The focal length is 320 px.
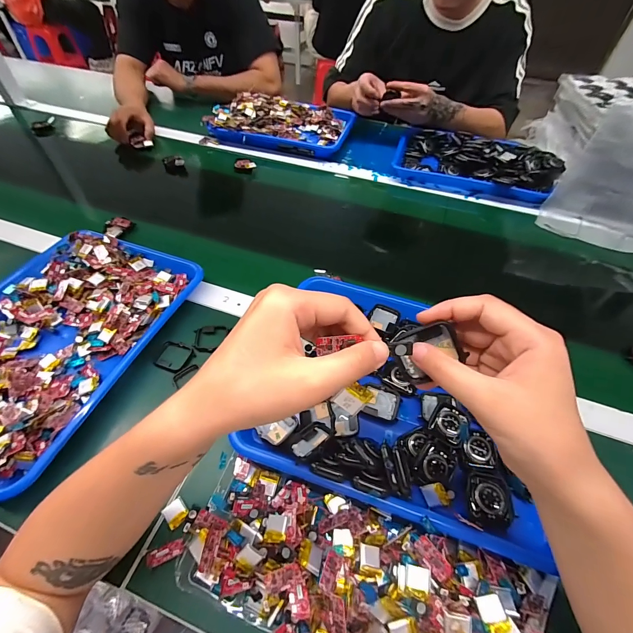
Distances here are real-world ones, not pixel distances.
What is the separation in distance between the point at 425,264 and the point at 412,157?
1.259ft

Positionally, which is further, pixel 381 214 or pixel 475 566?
pixel 381 214

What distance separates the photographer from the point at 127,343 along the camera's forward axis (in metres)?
0.398

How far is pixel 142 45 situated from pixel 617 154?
4.055 feet

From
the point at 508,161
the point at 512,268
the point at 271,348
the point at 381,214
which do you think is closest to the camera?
the point at 271,348

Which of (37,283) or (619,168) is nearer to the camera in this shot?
(37,283)

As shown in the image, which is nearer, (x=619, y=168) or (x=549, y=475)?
(x=549, y=475)

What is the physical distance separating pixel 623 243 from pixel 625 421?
1.176ft

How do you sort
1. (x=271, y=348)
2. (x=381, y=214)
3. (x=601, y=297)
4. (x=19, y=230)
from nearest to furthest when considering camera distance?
(x=271, y=348), (x=381, y=214), (x=19, y=230), (x=601, y=297)

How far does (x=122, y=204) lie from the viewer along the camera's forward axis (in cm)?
144.4

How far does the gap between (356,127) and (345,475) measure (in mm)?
849

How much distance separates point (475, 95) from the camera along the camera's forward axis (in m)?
0.848

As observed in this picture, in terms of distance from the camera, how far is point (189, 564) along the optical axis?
273 mm

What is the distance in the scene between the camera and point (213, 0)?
0.907 metres

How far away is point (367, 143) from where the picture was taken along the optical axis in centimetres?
79.2

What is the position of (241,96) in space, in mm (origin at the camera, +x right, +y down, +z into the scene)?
(-192, -560, 824)

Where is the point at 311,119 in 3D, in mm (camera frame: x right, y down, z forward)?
(-12, -492, 809)

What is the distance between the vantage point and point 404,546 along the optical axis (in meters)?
0.274

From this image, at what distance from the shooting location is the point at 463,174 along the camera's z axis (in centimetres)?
68.6

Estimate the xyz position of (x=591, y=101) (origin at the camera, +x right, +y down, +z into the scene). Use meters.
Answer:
(0.497, -0.389, 0.586)

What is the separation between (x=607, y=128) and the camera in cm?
52.5

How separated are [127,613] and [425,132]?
1208 millimetres

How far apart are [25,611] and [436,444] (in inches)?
12.85
